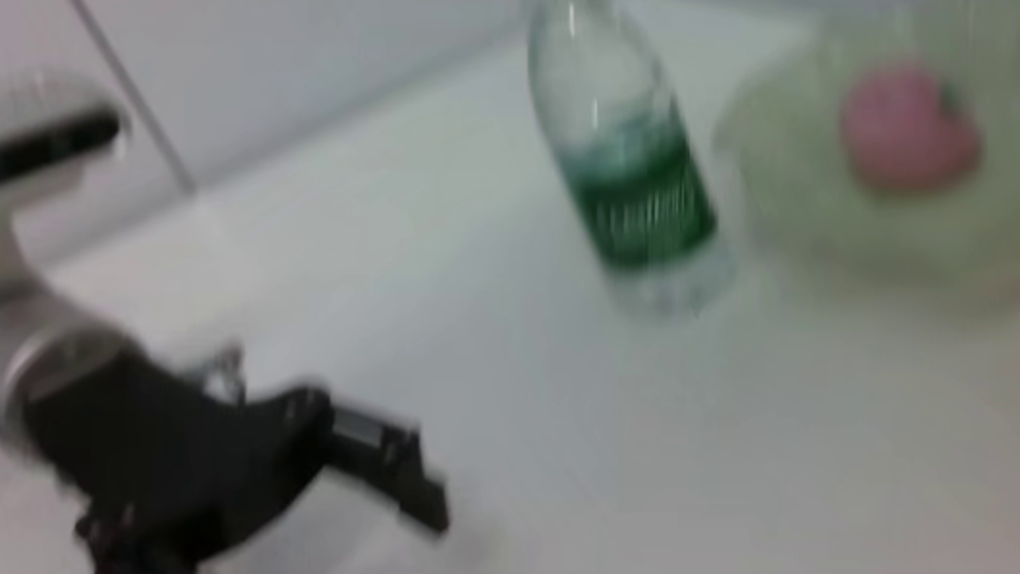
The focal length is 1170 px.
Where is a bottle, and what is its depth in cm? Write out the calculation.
Pixel: (605, 101)
Edge pixels: (551, 148), (675, 98)
Size in pixels = sqrt((675 - 551)**2 + (148 - 98)**2) = 134 px
Actual size ~ 5.6 cm
Distance = focal length * actual size / size in pixels = 1170 * 5.6 / 134 = 48.9 cm
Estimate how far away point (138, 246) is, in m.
0.76
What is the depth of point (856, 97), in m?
0.53
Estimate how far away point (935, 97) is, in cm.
52.5
